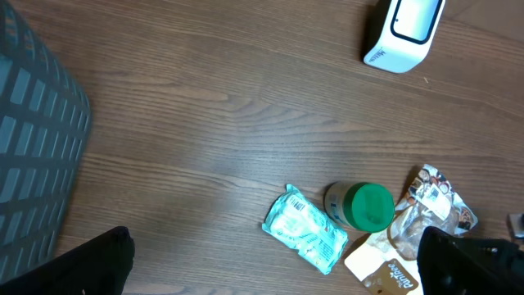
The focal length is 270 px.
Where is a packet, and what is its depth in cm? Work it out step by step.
Pixel: (297, 224)
Opposite edges: (274, 204), (340, 253)
Span in the image = √((340 − 274)² + (253 − 204)²) = 82 px
Physical span ≈ 12.1 cm
Distance from the camera = focal length × physical span / span in the image = 270 × 12.1 / 82 = 39.8 cm
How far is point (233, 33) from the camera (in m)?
0.43
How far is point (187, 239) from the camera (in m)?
0.38
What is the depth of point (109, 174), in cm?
36.6
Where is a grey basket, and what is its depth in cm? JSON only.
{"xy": [44, 102], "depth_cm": 24.0}
